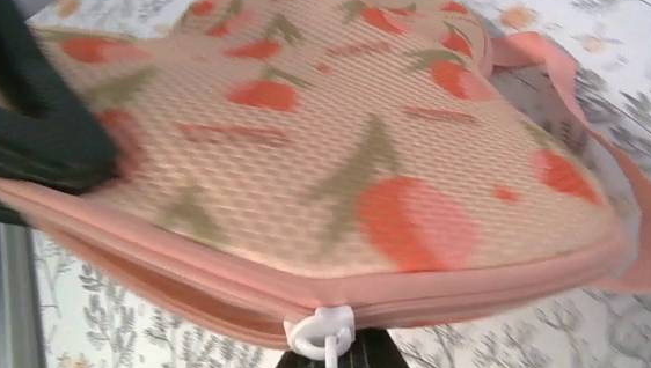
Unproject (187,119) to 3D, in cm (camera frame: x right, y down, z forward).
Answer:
(-3.1, -1.4, 11.1)

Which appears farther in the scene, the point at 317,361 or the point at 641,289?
the point at 641,289

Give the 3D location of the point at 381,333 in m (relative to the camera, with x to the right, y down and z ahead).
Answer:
(0.009, 0.025, 0.084)

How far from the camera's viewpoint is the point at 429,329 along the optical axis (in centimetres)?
23.5

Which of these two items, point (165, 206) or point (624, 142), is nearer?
point (165, 206)

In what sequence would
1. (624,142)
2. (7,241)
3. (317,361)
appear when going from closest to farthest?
(317,361)
(624,142)
(7,241)

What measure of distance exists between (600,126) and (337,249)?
214 millimetres

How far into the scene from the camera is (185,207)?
9.2cm

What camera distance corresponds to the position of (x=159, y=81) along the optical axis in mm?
123

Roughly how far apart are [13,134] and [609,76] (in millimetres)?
272

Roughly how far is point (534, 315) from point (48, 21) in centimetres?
53.6

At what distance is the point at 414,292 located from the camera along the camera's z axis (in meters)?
0.09

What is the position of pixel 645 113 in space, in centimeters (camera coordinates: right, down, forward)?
(16.0, -3.5, 24.2)

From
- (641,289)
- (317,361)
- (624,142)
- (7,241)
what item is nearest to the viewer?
(317,361)

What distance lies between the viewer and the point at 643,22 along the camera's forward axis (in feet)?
0.87

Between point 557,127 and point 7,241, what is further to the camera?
point 7,241

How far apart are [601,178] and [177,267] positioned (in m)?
0.21

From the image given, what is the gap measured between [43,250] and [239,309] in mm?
332

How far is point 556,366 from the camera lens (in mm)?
209

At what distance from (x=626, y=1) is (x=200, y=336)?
30.5cm

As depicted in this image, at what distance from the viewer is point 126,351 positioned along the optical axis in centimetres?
29.4

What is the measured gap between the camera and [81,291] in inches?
12.95

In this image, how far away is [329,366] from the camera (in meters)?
0.07
